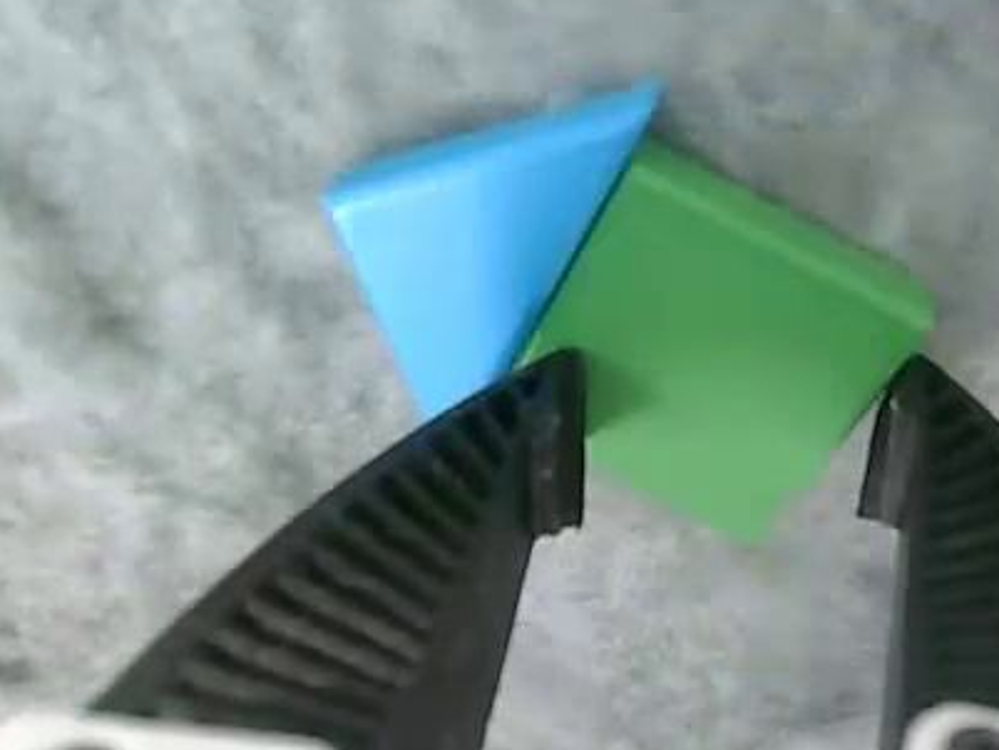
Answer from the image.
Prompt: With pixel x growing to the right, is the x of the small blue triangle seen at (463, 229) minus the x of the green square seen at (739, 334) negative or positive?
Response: Negative

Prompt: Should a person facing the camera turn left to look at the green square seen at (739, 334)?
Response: Yes

